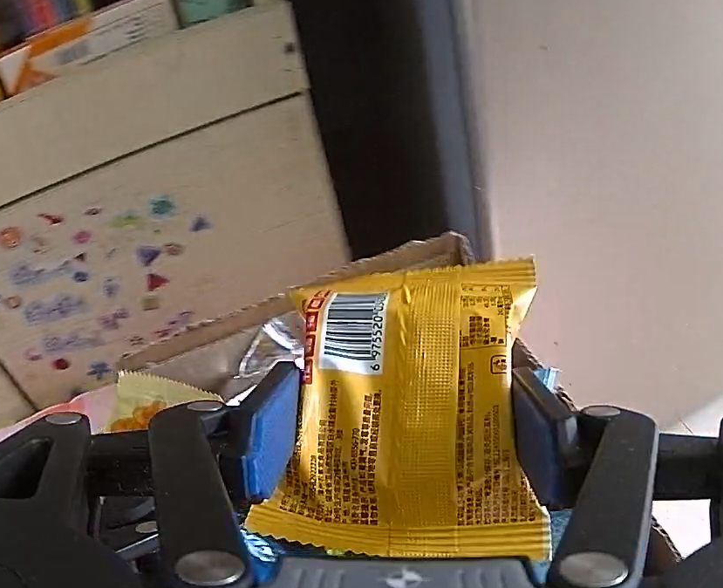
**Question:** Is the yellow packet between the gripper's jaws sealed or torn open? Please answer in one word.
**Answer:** Sealed

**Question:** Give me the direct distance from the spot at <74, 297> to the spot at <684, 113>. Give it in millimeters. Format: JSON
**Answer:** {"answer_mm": 400}

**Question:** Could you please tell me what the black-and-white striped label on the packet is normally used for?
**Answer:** Scanning to identify the product

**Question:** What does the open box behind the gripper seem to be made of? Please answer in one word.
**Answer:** Cardboard

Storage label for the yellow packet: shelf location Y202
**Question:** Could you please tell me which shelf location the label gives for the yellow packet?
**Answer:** Shelf location Y202

